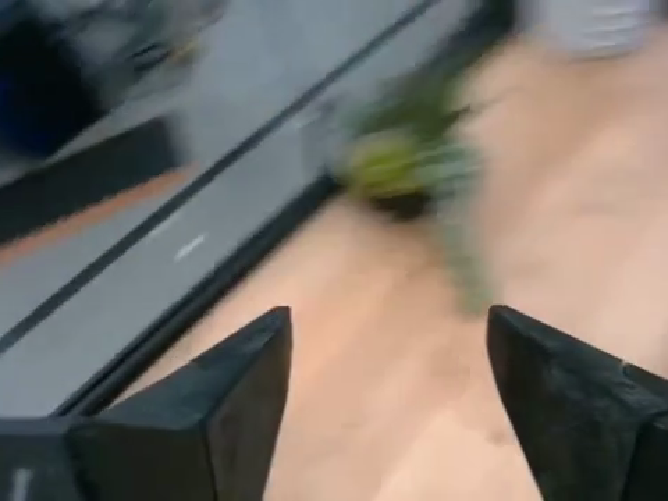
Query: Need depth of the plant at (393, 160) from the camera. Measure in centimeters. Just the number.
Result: 36
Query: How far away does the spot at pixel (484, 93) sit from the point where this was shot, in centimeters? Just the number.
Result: 49
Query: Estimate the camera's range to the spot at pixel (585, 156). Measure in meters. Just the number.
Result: 0.41
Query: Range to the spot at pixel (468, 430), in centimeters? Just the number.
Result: 30
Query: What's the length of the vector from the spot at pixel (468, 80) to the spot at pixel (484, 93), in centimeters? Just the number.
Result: 3
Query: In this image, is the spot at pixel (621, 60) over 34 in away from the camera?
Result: No.
